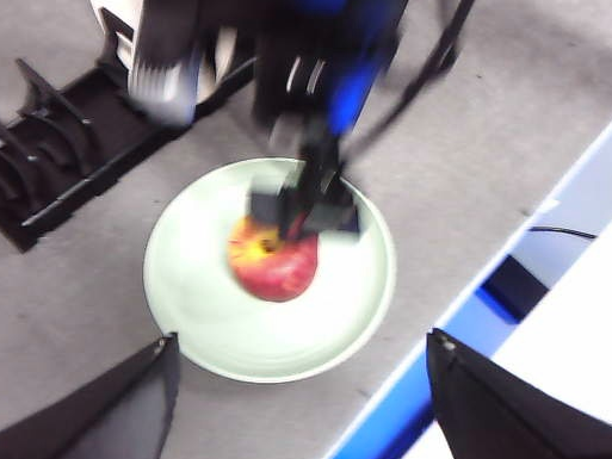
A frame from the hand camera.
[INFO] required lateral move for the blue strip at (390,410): Right.
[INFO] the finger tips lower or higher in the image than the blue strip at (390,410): Higher.
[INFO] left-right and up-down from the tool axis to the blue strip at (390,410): Right 66 mm, down 196 mm.
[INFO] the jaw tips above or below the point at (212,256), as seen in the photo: Below.
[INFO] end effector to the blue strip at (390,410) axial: 227 mm.
